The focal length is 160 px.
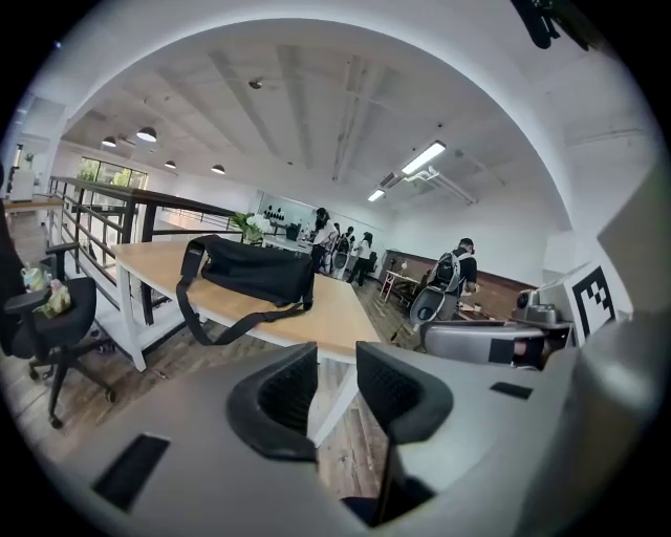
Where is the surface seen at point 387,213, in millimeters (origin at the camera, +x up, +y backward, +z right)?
(2016, -5712, 1964)

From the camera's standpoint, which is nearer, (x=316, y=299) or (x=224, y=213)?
(x=316, y=299)

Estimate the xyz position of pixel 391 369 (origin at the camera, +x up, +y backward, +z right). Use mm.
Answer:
(-52, -69, 28)

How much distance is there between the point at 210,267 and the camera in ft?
1.568

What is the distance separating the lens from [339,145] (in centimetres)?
336.0

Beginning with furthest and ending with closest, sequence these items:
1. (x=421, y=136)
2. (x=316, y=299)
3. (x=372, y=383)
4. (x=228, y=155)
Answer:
(x=228, y=155) > (x=421, y=136) > (x=316, y=299) > (x=372, y=383)

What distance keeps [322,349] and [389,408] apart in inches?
15.17

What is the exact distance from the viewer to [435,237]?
11.596 ft

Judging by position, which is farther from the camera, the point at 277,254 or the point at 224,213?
the point at 224,213

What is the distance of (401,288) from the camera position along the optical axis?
162.76 inches

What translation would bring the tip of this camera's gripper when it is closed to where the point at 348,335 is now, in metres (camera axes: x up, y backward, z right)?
(-0.168, -0.371, 0.033)

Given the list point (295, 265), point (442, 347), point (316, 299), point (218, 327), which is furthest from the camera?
point (218, 327)

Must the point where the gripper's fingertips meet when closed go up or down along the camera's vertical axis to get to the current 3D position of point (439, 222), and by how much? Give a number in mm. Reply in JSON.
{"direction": "up", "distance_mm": 1143}

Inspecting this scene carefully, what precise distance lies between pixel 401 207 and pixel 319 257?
13.546 feet

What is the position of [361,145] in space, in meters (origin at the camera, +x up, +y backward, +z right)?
(2.923, -3.249, 0.609)

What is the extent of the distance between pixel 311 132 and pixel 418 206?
374.0 cm

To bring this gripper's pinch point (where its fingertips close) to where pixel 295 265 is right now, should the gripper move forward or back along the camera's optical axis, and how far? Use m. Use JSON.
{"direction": "forward", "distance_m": 0.429}

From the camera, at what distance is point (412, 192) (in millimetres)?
4061

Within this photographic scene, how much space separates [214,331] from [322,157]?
17.658ft

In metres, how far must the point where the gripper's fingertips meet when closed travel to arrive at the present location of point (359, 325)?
0.494

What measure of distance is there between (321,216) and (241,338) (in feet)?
7.806

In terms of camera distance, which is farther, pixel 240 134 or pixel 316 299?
pixel 240 134

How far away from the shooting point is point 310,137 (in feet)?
11.790

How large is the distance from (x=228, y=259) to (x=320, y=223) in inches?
99.67

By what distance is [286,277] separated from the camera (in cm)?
51.9

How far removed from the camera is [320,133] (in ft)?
10.920

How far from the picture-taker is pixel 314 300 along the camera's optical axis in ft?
2.178
